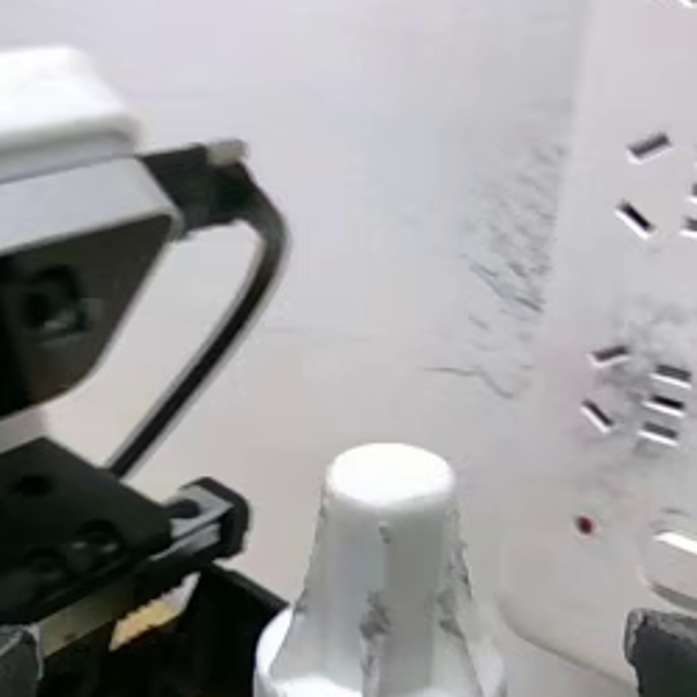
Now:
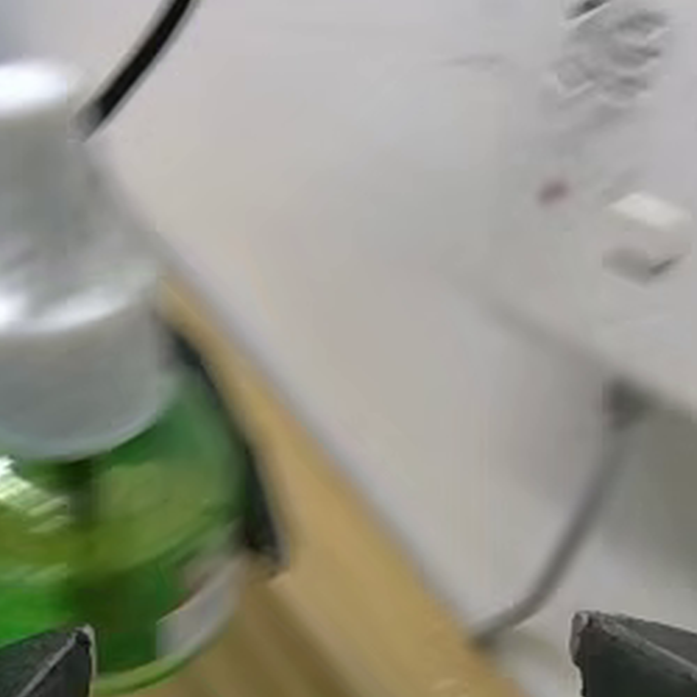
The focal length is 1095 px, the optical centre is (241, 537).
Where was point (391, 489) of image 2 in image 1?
out of view
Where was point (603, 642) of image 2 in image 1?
on the gripper
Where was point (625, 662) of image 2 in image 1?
on the gripper
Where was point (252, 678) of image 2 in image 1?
out of view
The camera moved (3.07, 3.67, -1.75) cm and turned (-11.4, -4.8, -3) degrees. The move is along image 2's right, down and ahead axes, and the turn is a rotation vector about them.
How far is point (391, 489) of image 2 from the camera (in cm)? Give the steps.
Same point in image 1: out of view, so can't triangulate
Estimated depth: about 49.0 cm
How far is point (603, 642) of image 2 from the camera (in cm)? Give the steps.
Same point in image 1: it moves with the camera, so can't triangulate
Estimated depth: about 10.2 cm
